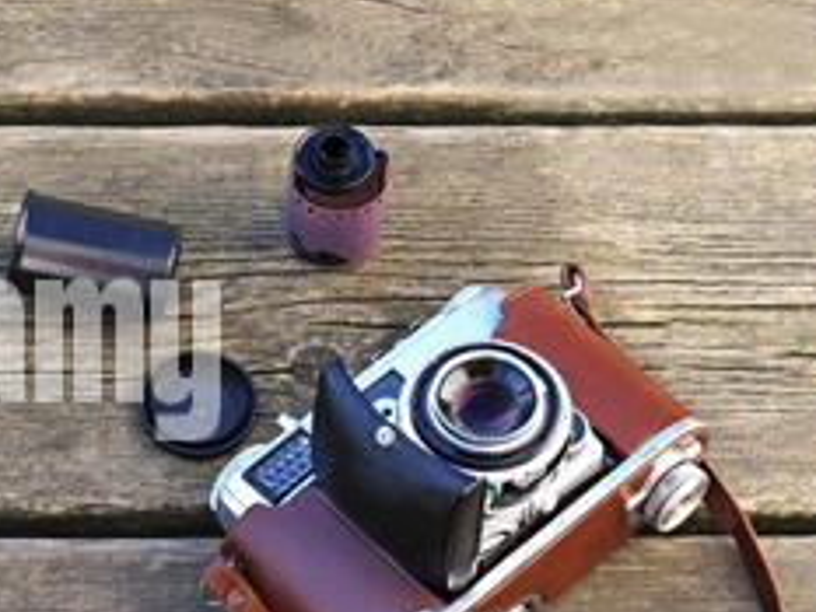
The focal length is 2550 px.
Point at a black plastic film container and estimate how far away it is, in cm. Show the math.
Location: (89, 243)
Edges: (15, 239), (176, 253)
Size in the image = sqrt((176 - 15)^2 + (253 - 239)^2) = 162 px
Actual size ≈ 4.8 cm
Depth = focal length * actual size / size in the image = 2550 * 4.8 / 162 = 75.6 cm
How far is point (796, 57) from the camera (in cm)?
81.1
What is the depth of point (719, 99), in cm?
80.2
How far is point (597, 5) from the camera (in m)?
0.827
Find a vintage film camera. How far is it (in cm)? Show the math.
Location: (457, 487)
Edges: (257, 592), (653, 382)
Size in the image = sqrt((653 - 257)^2 + (592 - 382)^2) = 448 px
Actual size ≈ 11.9 cm
Depth = focal length * actual size / size in the image = 2550 * 11.9 / 448 = 67.7 cm
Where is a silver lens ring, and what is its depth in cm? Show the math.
Location: (492, 407)
Edges: (411, 400), (572, 414)
Size in the image = sqrt((572 - 411)^2 + (414 - 400)^2) = 162 px
Actual size ≈ 4.3 cm
Depth = focal length * actual size / size in the image = 2550 * 4.3 / 162 = 67.7 cm
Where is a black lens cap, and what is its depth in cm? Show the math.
Location: (197, 403)
Edges: (141, 403), (253, 403)
Size in the image = 253 - 141 = 112 px
Actual size ≈ 3.3 cm
Depth = focal length * actual size / size in the image = 2550 * 3.3 / 112 = 75.1 cm
